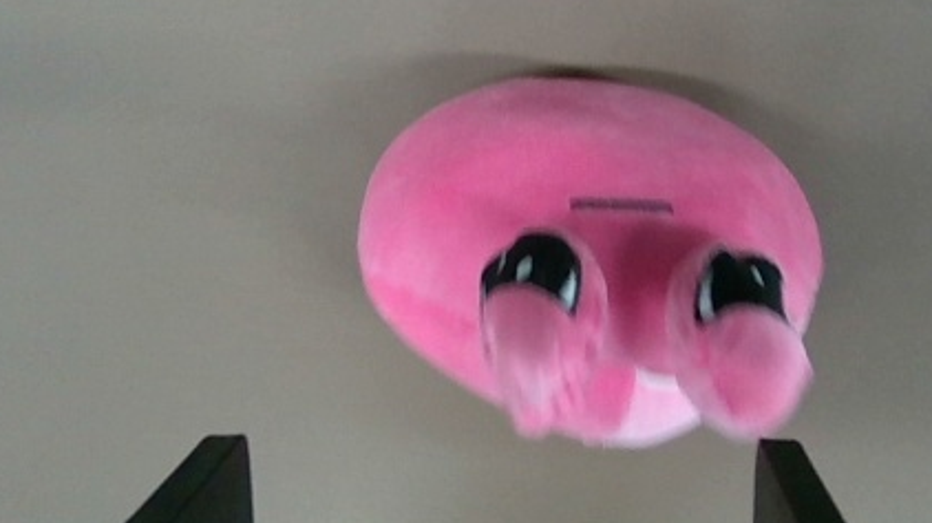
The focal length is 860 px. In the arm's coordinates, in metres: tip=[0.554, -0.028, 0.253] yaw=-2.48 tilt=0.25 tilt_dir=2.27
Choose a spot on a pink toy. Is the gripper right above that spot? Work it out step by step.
Pink toy: pixel (586, 246)
Where the gripper would land: (518, 265)
Gap right in the image ≈ 0.021 m
Gap up in the image ≈ -0.001 m
Image right, in the arm's axes = (cos(yaw), sin(yaw)) = (cos(-2.48), sin(-2.48)) = (-0.789, -0.614)
Image up, in the arm's axes = (-sin(yaw), cos(yaw)) = (0.614, -0.789)
Move = gap right · image right + gap up · image up = 0.021 · (-0.789, -0.614) + (-0.001) · (0.614, -0.789) = (-0.017, -0.012) m
Target = tip + move = (0.554, -0.028) + (-0.017, -0.012) = (0.537, -0.040) m
Distance to move = √((-0.017)² + (-0.012)²) = 0.021 m
Lined up (within 0.02 m)? 0.021 ≥ 0.02, so no
